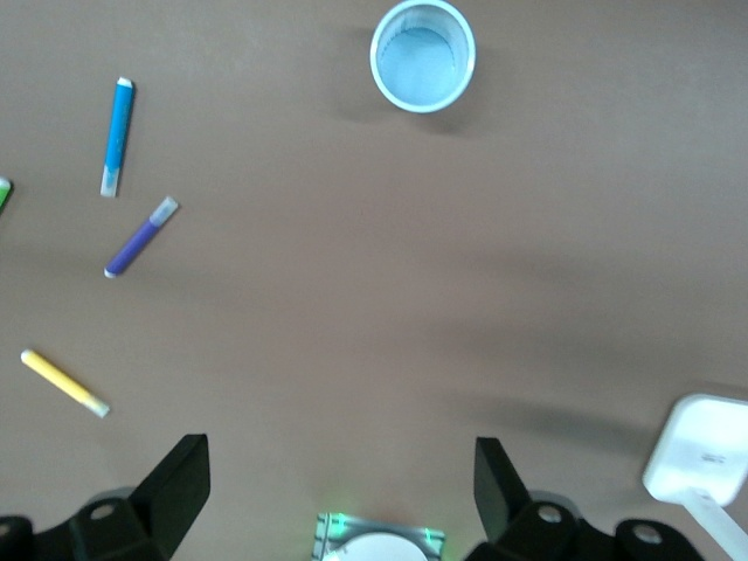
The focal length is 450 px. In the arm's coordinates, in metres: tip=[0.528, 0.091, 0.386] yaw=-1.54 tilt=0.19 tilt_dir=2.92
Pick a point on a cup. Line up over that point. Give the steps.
Cup: pixel (422, 55)
Spot straight below the gripper: (380, 233)
Gap right in the picture ≈ 0.044 m
Gap up in the picture ≈ 0.192 m
Picture right, in the arm's axes = (cos(yaw), sin(yaw)) = (cos(-1.54), sin(-1.54)) = (0.031, -1.000)
Picture up, in the arm's axes = (-sin(yaw), cos(yaw)) = (1.000, 0.031)
Move = gap right * picture right + gap up * picture up = 0.044 * (0.031, -1.000) + 0.192 * (1.000, 0.031) = (0.193, -0.038) m
New position = tip + move = (0.528, 0.091) + (0.193, -0.038) = (0.721, 0.053) m
Length of the move = sqrt(0.193^2 + (-0.038)^2) = 0.197 m
Lined up before moving (within 0.02 m)? 0.197 >= 0.02, so no
